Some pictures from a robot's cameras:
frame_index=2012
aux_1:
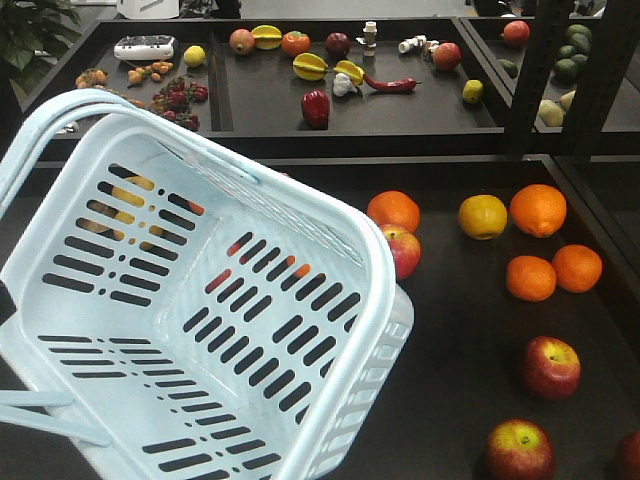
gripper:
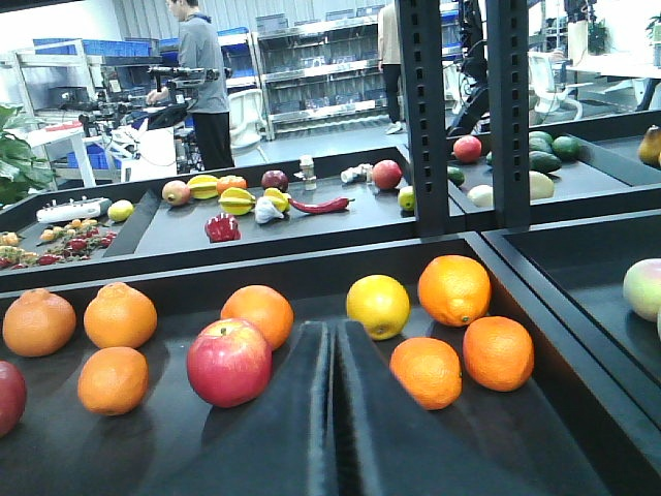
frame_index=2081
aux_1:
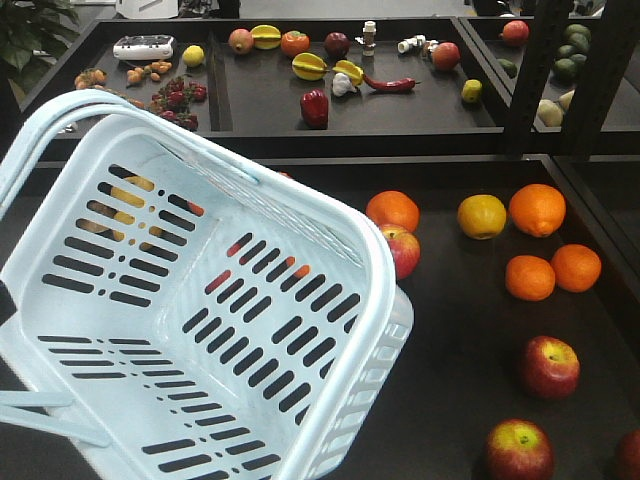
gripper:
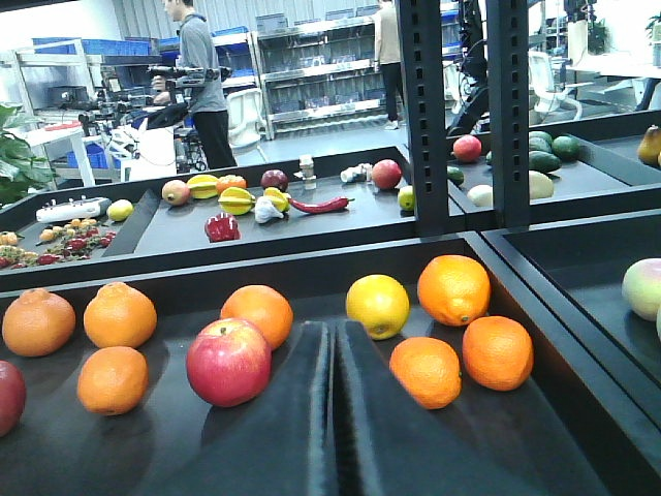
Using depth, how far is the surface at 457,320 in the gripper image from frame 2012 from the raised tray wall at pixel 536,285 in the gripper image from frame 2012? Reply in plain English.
Looks like 0.106 meters.
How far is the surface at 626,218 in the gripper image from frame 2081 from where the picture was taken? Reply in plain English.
Its depth is about 0.792 meters.
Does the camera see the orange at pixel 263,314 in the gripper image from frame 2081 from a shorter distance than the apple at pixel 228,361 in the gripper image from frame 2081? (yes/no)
no
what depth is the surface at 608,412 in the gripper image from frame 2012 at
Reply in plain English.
Approximately 0.412 meters.
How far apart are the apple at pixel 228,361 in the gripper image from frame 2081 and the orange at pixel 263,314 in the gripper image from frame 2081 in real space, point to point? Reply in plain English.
Estimated: 0.106 meters.
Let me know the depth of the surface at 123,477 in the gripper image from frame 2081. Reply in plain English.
It's roughly 0.512 meters from the lens.
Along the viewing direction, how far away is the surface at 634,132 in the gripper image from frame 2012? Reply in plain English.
About 1.605 meters from the camera.
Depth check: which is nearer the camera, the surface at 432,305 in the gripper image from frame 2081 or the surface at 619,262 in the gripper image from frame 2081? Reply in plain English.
The surface at 432,305 in the gripper image from frame 2081.
